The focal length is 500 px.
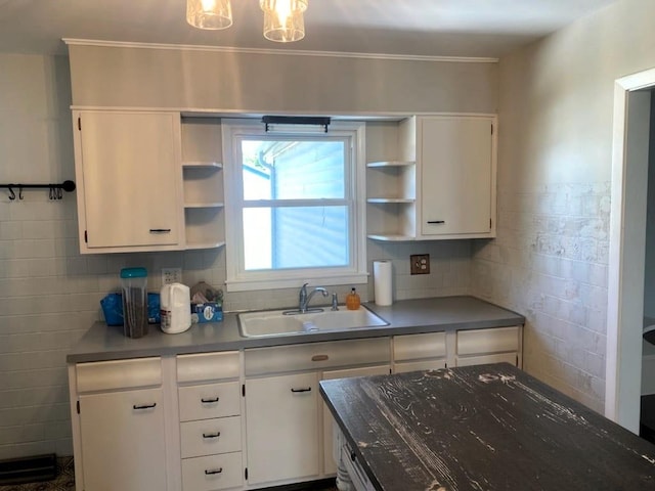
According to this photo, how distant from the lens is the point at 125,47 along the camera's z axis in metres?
2.58

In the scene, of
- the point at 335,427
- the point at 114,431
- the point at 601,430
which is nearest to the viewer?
the point at 601,430

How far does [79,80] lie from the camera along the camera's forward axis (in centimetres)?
254

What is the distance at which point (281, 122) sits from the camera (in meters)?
2.88

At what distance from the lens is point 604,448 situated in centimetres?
139

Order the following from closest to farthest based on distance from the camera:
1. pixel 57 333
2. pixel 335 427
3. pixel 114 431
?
pixel 335 427, pixel 114 431, pixel 57 333

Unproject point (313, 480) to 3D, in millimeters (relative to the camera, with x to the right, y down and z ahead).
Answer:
(-74, 1258, 2701)

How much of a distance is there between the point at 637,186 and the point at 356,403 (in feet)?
5.00

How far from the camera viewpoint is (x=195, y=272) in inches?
119

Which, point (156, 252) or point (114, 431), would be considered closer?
point (114, 431)

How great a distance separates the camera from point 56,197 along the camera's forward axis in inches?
113

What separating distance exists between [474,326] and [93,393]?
1.99 m

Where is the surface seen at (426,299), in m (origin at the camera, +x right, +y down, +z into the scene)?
(0.66, 0.36, 3.37)

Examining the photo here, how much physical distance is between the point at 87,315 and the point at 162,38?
1.61 m

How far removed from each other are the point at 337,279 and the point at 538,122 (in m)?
1.48

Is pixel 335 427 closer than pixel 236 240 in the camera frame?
Yes

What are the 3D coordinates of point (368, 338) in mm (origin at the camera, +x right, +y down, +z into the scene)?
(220, 492, 2680)

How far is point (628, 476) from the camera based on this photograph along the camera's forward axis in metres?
1.25

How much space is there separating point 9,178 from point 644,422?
12.0 ft

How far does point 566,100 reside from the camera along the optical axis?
2.49m

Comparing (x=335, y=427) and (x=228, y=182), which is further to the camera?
(x=228, y=182)

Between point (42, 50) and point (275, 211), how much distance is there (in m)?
1.53

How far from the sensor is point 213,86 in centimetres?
269
